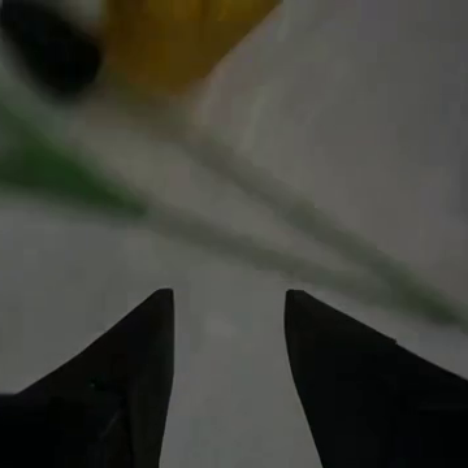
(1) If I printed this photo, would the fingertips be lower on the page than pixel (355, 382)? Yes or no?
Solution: No.
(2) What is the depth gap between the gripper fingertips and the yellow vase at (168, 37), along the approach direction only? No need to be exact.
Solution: 3 in.
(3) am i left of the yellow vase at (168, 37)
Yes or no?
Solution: No.
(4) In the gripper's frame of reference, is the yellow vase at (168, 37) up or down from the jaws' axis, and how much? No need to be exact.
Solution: Up: 3 in.
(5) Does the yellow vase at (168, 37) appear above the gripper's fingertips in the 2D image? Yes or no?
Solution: Yes.
